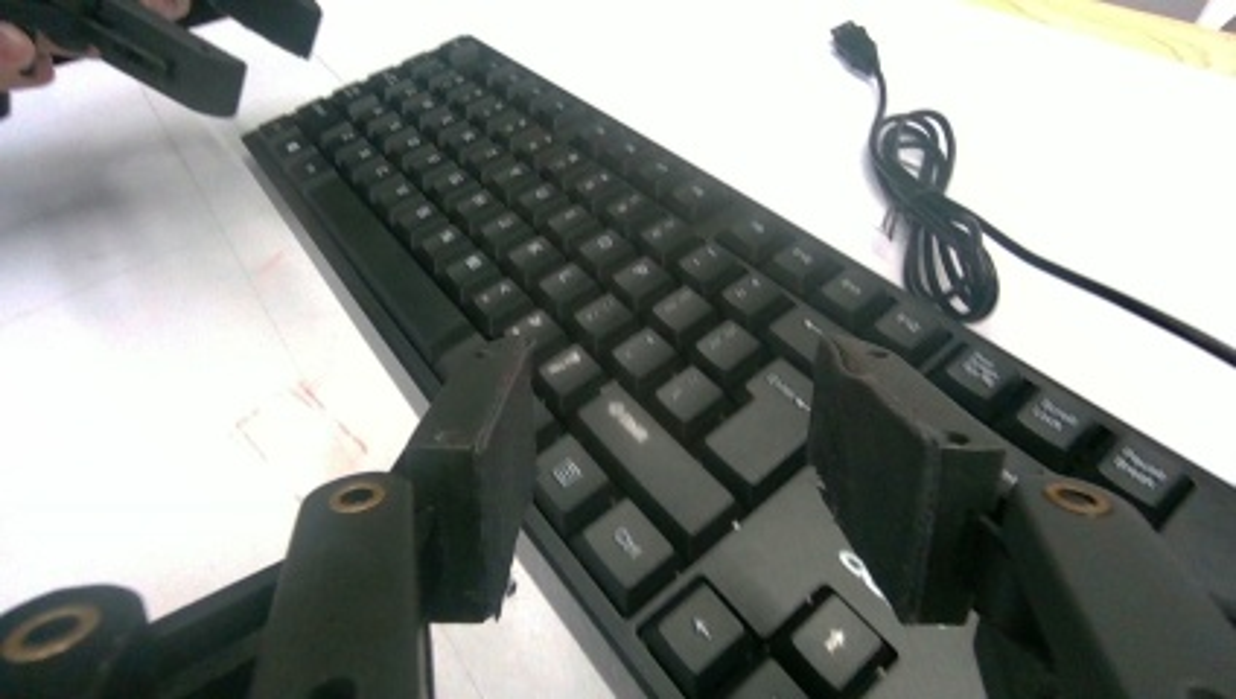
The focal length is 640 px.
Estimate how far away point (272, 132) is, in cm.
28.6
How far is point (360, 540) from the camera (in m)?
0.06
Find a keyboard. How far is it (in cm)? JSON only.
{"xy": [502, 219], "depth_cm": 22.3}
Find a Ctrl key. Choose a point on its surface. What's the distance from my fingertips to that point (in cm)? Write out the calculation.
Where the fingertips would meet: pixel (667, 385), depth ≈ 11.2 cm
Ctrl key: pixel (625, 551), depth ≈ 14.3 cm
Forward = object depth − fingertip depth = 14.3 − 11.2 = 3.1 cm
Right of the fingertips ≈ -0.7 cm
Down from the fingertips ≈ 3.9 cm
Total distance = √(forward² + right² + down²) = √(3.1² + (-0.7)² + 3.9²) = 5.0 cm
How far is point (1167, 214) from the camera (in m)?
0.23
